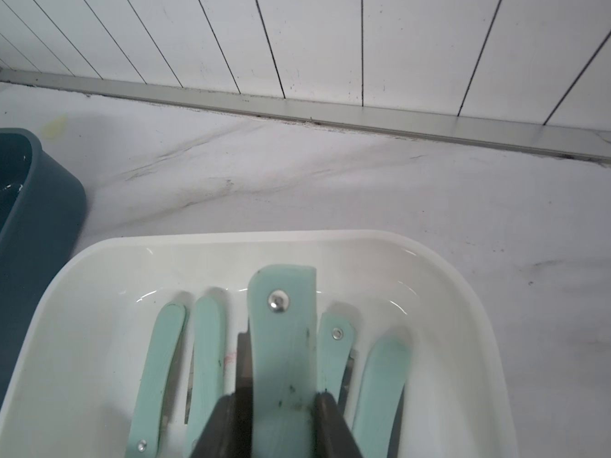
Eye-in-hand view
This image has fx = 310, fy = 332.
Question: depth from camera for the spot at pixel <155, 43>
Answer: approx. 297mm

Question: The spot at pixel <222, 273> or the spot at pixel <195, 127>: which one is farther away from the camera?
Answer: the spot at pixel <195, 127>

Question: Tell me the distance from the viewpoint to the spot at pixel <334, 69>.
Answer: approx. 263mm

Question: Work out whether the dark-blue plastic box near <5, 304> or the spot at pixel <447, 122> is the more distant one.
Answer: the spot at pixel <447, 122>

Question: Depth-wise, the spot at pixel <34, 73> or the spot at pixel <539, 175>: which comes first?
Answer: the spot at pixel <539, 175>

